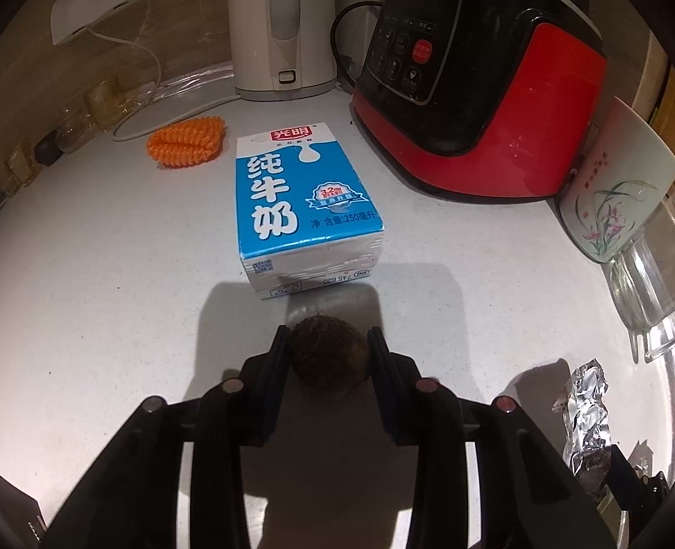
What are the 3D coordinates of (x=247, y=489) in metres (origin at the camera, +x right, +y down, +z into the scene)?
(-0.039, 0.097, 0.088)

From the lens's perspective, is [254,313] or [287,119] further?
[287,119]

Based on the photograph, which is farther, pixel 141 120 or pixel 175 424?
pixel 141 120

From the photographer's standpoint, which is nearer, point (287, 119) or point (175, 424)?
point (175, 424)

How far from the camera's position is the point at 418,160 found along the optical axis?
0.168 m

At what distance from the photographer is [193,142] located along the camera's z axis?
189 mm

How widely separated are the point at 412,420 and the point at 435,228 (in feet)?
0.441

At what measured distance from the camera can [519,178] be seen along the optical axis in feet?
0.541

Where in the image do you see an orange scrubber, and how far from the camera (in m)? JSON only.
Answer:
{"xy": [186, 139], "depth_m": 0.186}

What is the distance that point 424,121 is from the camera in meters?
0.152

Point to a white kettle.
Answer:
(285, 39)

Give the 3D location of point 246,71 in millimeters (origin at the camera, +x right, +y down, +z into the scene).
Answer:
(-112, -255, 254)

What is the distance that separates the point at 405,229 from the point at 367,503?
0.158m

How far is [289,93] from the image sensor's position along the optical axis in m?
0.277

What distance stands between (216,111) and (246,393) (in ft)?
1.132

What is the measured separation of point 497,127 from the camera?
0.425 ft

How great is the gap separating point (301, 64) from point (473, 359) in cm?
33.8

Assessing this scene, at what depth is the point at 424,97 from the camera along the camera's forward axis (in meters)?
0.143

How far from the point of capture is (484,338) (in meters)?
0.132
